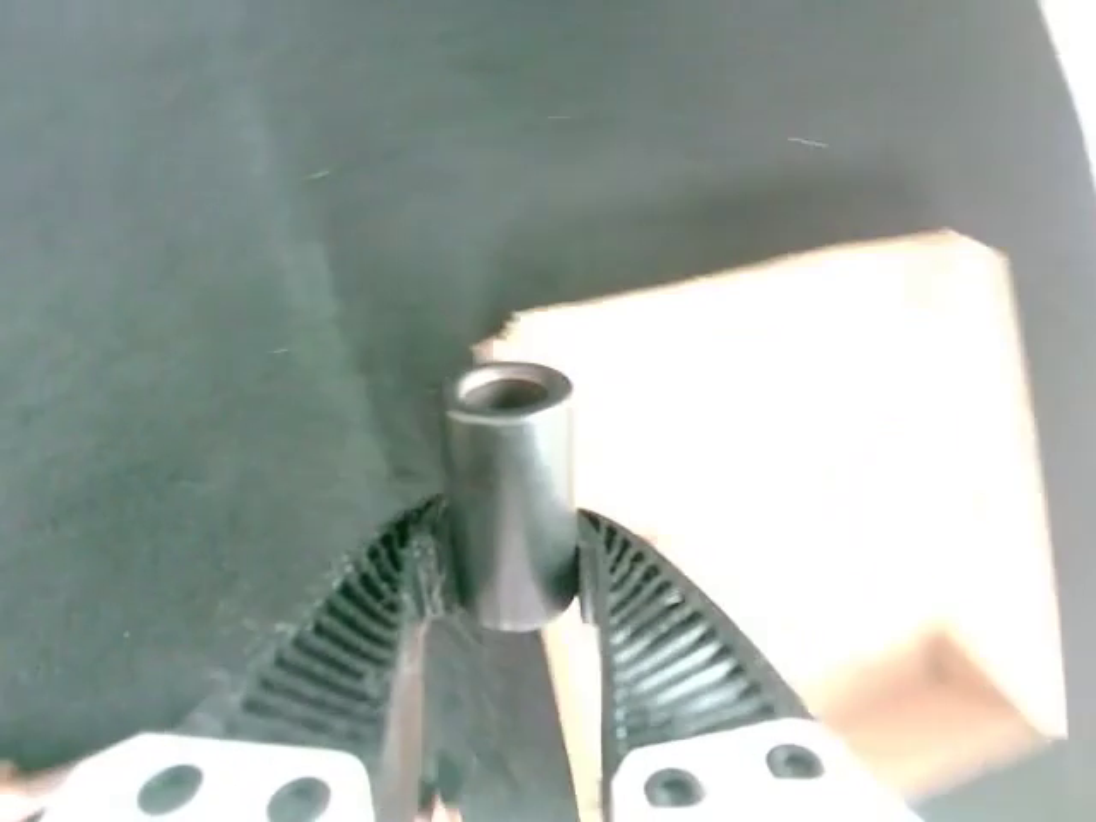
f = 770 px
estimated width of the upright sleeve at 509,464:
19 millimeters
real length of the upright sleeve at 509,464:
43 millimeters
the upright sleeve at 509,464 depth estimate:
112 millimeters
